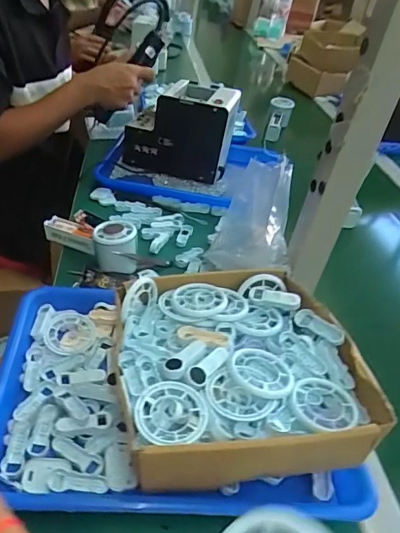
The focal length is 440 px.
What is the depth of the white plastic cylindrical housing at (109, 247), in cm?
57.7
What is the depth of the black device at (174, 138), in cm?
83.0
